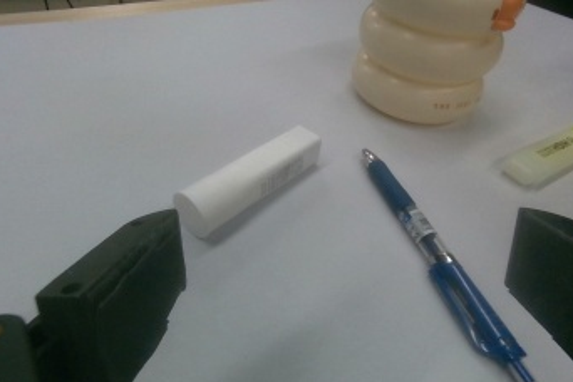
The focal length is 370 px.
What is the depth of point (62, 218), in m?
0.18
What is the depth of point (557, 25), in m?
0.48
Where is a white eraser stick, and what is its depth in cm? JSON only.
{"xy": [242, 183], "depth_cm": 18.1}
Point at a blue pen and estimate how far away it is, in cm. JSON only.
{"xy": [483, 327], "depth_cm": 15.2}
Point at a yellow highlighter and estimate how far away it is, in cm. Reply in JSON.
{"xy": [550, 156], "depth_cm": 23.6}
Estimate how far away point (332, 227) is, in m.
0.19
